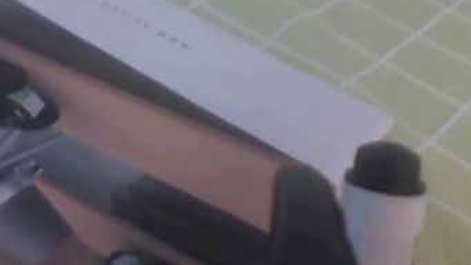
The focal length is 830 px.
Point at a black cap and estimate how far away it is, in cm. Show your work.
Location: (386, 167)
Edge pixels: (354, 161), (420, 174)
Size in pixels = √((420 − 354)² + (174 − 161)²) = 67 px
True size ≈ 1.3 cm
Distance from the camera = focal length × true size / size in pixels = 830 × 1.3 / 67 = 16.1 cm
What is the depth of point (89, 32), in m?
0.32
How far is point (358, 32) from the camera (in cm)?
47.1
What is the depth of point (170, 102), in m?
0.29
